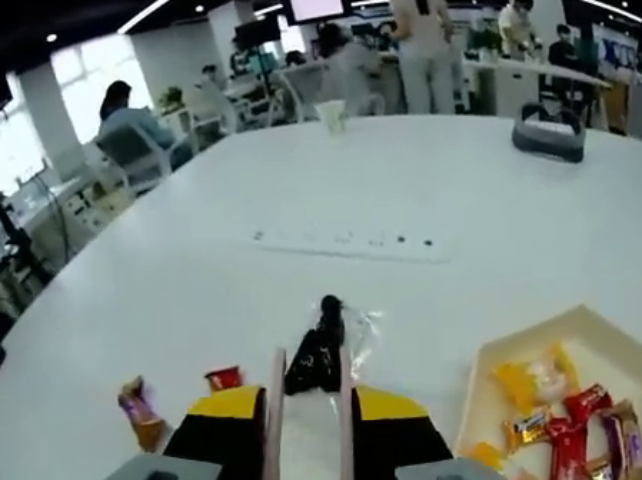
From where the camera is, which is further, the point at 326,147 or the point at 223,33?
the point at 223,33

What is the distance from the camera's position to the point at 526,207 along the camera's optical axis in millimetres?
367

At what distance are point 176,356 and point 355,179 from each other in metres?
0.400

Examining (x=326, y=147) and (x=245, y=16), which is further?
(x=245, y=16)

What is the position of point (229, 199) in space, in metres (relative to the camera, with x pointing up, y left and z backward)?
(0.080, 0.177, -0.571)

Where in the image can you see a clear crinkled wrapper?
[363,323]

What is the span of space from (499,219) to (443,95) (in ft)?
6.197

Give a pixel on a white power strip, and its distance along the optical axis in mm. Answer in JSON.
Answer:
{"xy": [345, 237], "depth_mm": 394}

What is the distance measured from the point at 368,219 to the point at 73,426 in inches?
18.43

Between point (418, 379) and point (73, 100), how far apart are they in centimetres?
520.4

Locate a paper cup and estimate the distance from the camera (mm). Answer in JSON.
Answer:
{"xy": [331, 115], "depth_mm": 724}

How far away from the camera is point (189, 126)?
3042mm

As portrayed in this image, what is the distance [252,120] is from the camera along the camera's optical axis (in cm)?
231.7

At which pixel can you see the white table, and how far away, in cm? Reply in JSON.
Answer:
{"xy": [446, 202], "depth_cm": 41.6}

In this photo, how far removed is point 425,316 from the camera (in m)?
0.270

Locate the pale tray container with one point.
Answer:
[589,323]

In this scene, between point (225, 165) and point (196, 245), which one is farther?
point (225, 165)

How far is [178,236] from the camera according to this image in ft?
1.631

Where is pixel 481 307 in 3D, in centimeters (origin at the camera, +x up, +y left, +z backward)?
(-6.4, -15.5, -26.0)

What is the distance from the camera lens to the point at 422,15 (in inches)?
57.01

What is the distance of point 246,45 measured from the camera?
125.44 inches

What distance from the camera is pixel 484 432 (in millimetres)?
155
